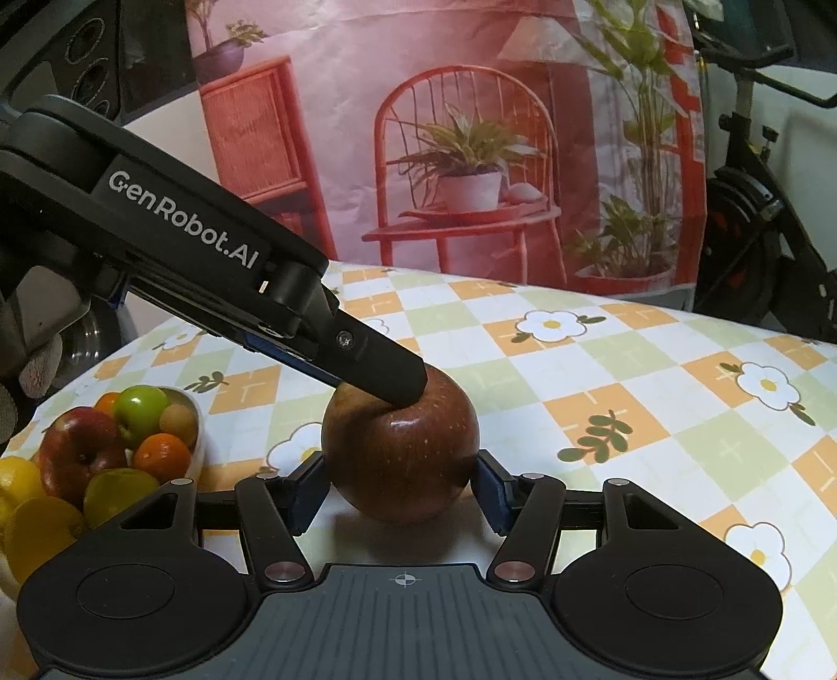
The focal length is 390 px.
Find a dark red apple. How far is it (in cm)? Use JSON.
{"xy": [399, 463], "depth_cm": 11.6}
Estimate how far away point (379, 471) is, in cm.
11.7
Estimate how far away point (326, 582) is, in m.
0.056
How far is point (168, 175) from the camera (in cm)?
5.8
